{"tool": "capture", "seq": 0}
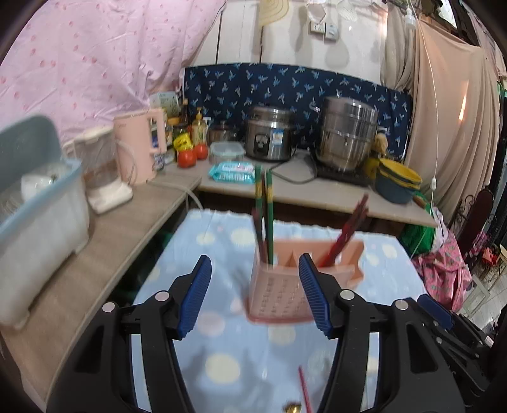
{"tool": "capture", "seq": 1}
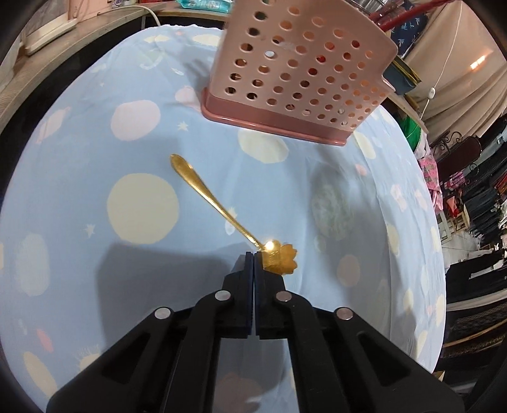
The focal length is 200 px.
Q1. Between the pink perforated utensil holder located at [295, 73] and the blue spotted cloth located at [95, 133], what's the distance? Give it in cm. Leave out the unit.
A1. 17.9

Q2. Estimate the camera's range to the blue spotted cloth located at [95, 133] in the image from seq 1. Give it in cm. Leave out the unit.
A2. 12.0

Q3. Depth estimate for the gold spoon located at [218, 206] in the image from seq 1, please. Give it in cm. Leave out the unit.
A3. 13.8

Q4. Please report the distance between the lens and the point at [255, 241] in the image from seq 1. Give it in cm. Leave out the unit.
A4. 13.7

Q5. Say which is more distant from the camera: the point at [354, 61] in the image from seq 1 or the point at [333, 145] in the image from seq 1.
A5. point at [333, 145] in the image from seq 1

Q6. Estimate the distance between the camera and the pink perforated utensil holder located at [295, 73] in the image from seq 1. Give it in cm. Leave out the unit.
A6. 13.0

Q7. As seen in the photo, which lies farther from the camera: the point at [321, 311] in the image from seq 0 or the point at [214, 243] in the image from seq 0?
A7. point at [214, 243] in the image from seq 0

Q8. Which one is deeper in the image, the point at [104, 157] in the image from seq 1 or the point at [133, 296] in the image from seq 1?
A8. point at [104, 157] in the image from seq 1

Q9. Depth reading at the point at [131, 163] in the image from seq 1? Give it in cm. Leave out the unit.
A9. 12.6

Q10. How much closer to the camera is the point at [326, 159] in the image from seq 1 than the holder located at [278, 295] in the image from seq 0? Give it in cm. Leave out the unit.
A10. 5.8

